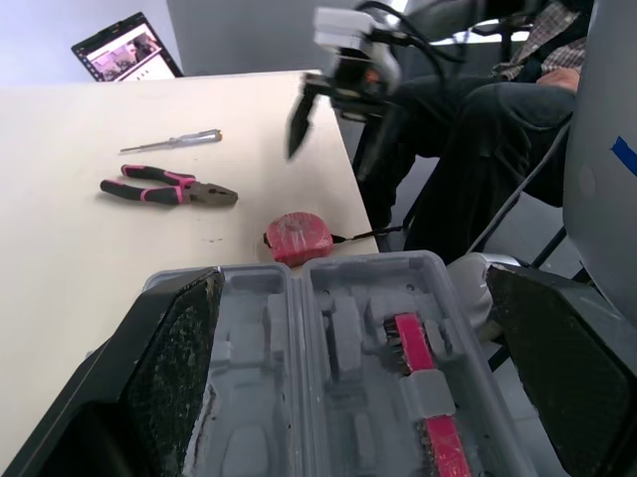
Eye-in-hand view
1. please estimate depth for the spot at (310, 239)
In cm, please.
approx. 34.5 cm
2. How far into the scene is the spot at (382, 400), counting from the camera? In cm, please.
approx. 24.2 cm
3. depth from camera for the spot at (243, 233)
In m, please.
approx. 0.373 m
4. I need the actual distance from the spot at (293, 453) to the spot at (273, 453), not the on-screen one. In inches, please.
approx. 0.5 in
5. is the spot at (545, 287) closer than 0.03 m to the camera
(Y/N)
N
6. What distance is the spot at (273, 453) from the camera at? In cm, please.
approx. 22.0 cm
